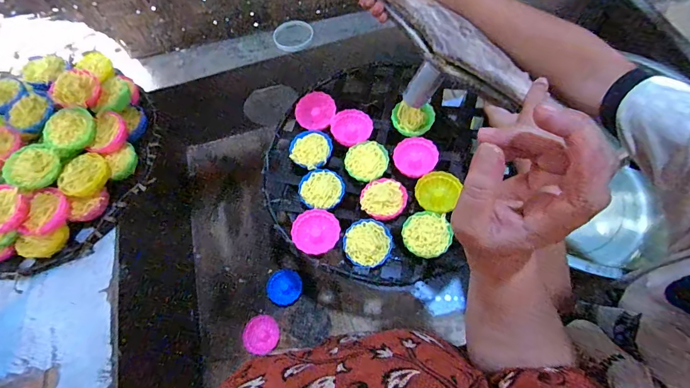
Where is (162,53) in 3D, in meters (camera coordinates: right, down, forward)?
(-0.415, -0.320, 0.855)

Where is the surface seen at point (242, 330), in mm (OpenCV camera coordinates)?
(-182, 242, 663)

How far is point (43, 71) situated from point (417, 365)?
61.6cm

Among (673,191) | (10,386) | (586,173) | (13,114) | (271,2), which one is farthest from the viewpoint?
(271,2)

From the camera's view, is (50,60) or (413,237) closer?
(413,237)

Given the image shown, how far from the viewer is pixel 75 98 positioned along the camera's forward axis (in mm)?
515

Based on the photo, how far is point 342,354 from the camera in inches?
14.25

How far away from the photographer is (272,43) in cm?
84.0

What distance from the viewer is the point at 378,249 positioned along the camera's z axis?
1.547 ft

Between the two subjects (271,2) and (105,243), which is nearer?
(105,243)

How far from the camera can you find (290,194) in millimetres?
551

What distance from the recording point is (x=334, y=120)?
576mm

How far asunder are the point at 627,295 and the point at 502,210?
0.305 m

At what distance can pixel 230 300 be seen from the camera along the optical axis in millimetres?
699

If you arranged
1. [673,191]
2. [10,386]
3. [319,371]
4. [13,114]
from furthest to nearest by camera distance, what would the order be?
[13,114]
[10,386]
[673,191]
[319,371]

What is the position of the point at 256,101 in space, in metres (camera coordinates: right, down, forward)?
(-0.190, -0.200, 0.808)

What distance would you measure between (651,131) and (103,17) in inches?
36.91

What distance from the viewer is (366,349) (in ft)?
1.171

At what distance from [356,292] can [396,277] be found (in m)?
0.214

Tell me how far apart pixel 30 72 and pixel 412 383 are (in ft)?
2.083

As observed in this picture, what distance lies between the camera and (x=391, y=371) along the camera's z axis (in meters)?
0.312

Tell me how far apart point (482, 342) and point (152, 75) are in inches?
33.10
